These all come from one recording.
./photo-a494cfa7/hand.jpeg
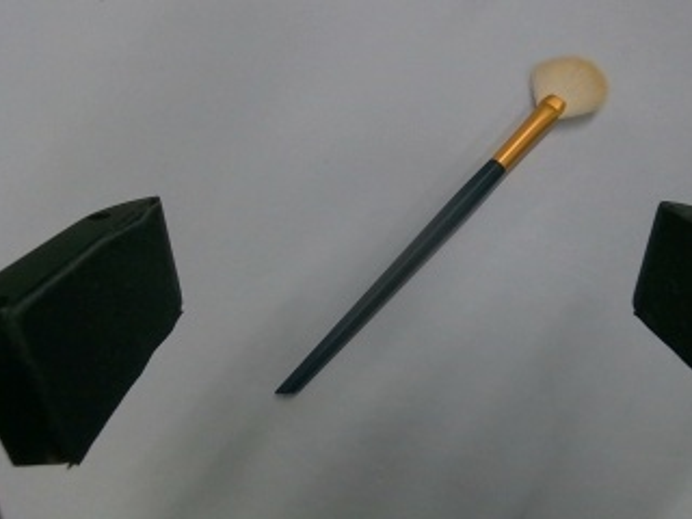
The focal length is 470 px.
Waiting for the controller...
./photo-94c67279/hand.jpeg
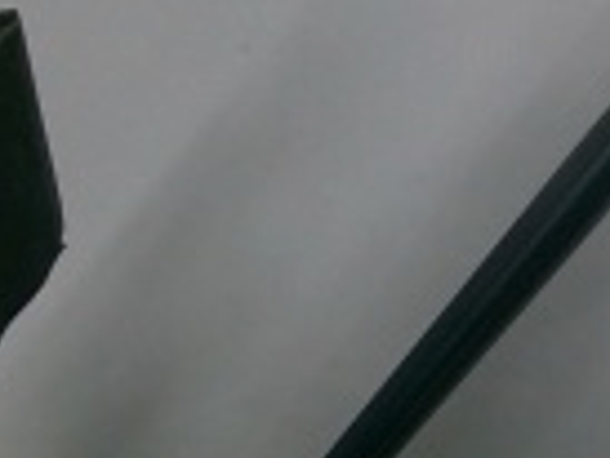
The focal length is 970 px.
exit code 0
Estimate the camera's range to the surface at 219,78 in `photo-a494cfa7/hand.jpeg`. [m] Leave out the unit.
0.18
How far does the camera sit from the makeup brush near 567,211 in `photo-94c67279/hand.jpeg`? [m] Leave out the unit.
0.12
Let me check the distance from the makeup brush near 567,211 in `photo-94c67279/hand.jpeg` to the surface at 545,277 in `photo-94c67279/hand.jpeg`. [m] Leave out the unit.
0.01
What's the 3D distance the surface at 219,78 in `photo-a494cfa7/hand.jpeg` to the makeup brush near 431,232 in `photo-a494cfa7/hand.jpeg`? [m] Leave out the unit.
0.10
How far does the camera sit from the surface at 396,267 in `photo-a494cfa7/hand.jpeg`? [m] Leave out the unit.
0.16
